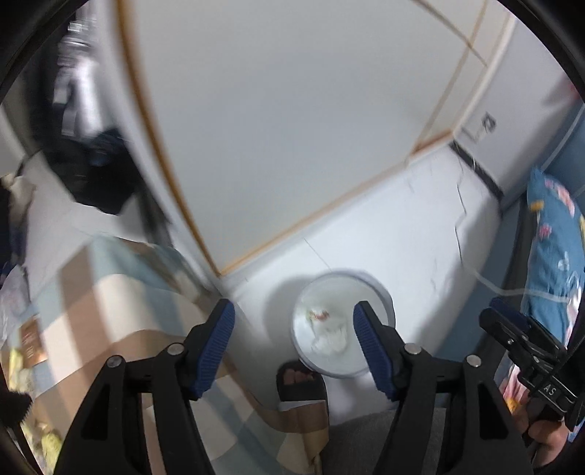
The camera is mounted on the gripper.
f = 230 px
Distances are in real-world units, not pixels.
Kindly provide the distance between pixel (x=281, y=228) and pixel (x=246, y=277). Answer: 7 inches.
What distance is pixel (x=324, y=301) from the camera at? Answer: 17 inches.
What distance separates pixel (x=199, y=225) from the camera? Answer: 12 inches.
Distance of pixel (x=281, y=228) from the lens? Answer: 20 inches.
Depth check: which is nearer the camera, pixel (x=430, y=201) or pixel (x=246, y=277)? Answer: Pixel (x=246, y=277).
